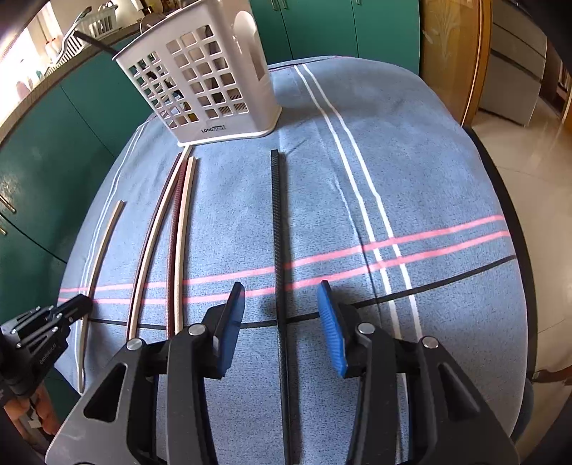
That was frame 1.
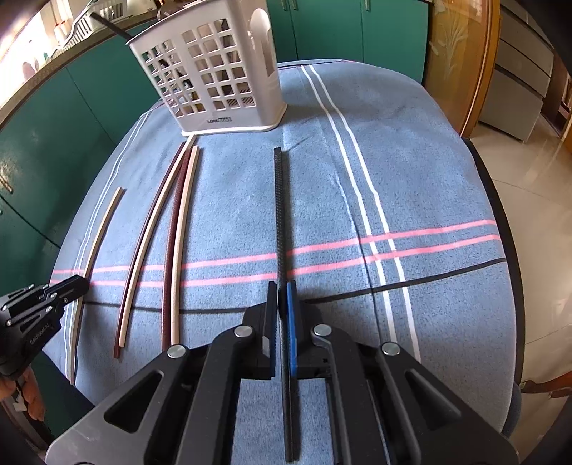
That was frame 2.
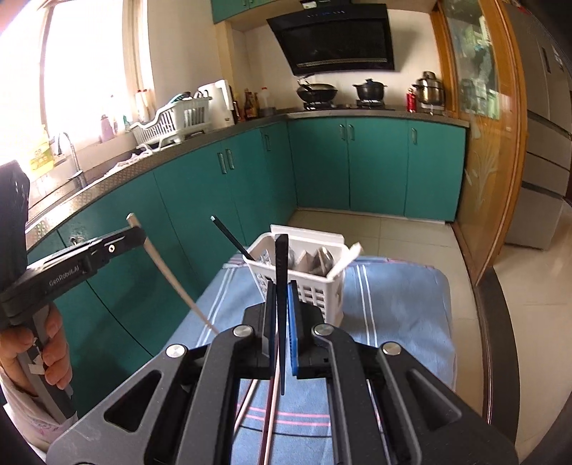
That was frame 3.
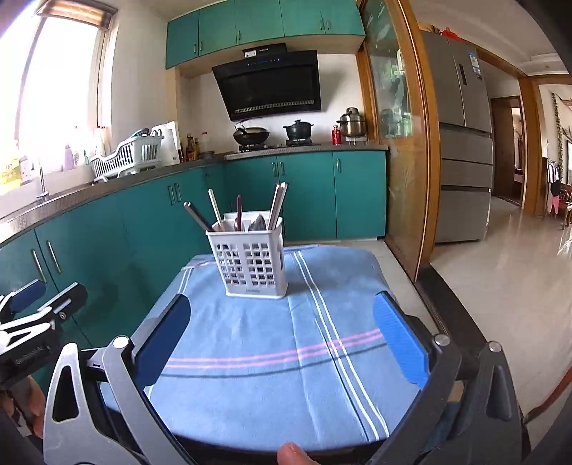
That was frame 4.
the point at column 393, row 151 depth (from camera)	137.8 cm
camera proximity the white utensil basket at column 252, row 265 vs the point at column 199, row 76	the white utensil basket at column 252, row 265
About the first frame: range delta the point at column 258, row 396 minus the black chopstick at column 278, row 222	-5.4 cm
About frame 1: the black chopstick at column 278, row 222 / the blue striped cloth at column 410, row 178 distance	11.1 cm
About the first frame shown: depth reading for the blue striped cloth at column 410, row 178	15.1 cm
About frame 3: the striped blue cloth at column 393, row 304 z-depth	36.7 cm
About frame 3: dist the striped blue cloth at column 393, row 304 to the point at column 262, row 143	109.2 cm
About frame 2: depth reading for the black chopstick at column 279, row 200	16.7 cm
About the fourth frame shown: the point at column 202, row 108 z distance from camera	190.9 cm
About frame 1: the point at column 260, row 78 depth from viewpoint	17.5 cm
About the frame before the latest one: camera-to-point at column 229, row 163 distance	95.1 cm
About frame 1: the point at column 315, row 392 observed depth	9.8 cm
